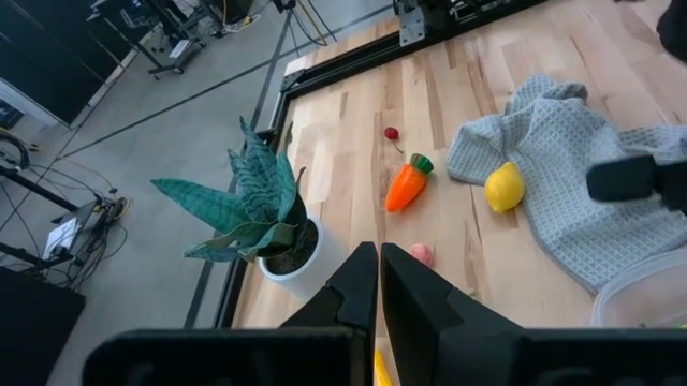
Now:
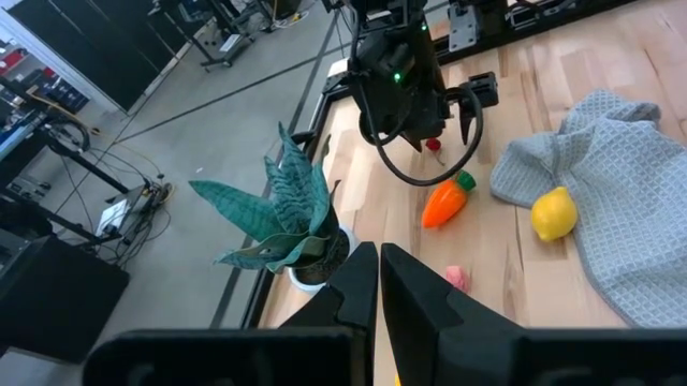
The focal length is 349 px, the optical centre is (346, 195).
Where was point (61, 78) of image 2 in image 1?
out of view
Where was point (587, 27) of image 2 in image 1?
[522, 19]
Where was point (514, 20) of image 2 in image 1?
[458, 15]
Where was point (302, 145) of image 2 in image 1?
[264, 142]
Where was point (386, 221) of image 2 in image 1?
[352, 209]
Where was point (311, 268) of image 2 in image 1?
[282, 259]
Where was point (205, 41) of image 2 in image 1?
[152, 47]
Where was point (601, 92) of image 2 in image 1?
[537, 76]
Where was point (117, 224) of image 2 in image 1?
[67, 245]
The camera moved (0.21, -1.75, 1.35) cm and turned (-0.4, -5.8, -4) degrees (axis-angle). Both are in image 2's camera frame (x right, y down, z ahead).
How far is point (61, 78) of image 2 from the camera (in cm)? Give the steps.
Same point in image 1: out of view, so can't triangulate
Estimated depth ~ 440.4 cm
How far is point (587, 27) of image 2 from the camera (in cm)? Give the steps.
Same point in image 1: (522, 19)
Lens distortion: small
Corrected for the turn = (522, 19) rotated by (0.4, 5.8, 4) degrees = (583, 20)
Disparity in y = 20 - 27 = -7 px, too small to triangulate
Estimated depth ~ 55.3 cm
